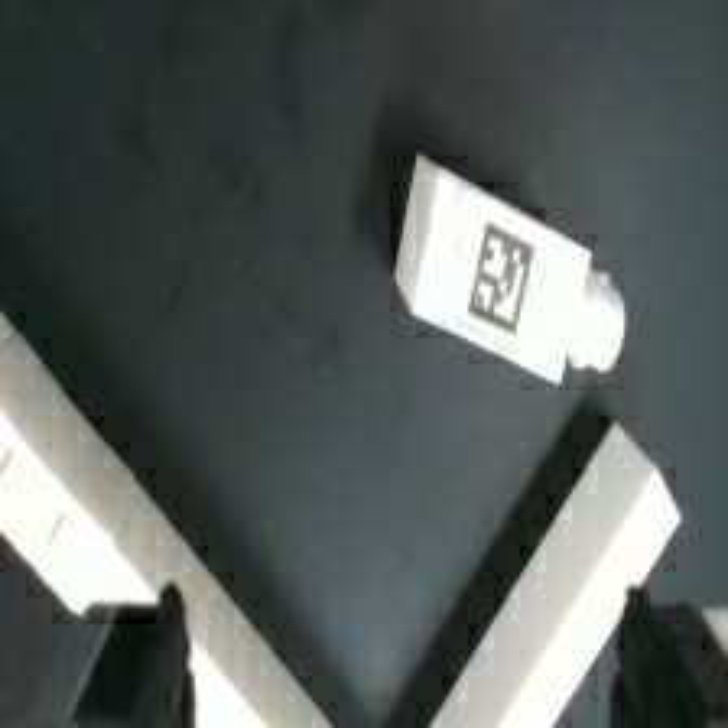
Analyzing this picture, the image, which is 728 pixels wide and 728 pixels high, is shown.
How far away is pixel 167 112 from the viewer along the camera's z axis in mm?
185

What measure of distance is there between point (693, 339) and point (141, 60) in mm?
245

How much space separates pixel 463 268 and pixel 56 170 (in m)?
0.145

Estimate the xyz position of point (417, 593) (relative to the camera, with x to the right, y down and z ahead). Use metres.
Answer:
(0.023, 0.062, 0.239)

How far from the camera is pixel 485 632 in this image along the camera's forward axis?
25.0 cm

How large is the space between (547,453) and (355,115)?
124 millimetres

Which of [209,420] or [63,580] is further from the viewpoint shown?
[209,420]

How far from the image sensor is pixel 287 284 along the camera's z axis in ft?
0.669

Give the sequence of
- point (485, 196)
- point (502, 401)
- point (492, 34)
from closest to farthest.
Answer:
point (485, 196), point (492, 34), point (502, 401)

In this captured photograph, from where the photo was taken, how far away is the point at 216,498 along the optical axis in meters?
0.215

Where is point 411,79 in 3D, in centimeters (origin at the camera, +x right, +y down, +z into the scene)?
(1.6, -6.0, 19.8)

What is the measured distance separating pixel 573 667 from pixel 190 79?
206 mm

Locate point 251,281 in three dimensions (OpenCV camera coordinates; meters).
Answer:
(-0.046, -0.017, 0.201)

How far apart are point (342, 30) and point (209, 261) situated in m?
0.070

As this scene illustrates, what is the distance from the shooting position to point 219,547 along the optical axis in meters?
0.219

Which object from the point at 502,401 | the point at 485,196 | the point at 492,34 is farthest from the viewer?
the point at 502,401

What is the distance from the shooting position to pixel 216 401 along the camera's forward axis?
0.207 m

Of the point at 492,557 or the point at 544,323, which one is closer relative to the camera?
the point at 544,323

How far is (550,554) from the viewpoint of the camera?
0.237 meters

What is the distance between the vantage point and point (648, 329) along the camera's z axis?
23.5cm

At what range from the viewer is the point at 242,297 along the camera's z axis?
0.202 meters

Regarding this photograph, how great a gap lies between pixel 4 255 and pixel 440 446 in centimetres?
17.4

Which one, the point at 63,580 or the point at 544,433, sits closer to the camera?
the point at 63,580
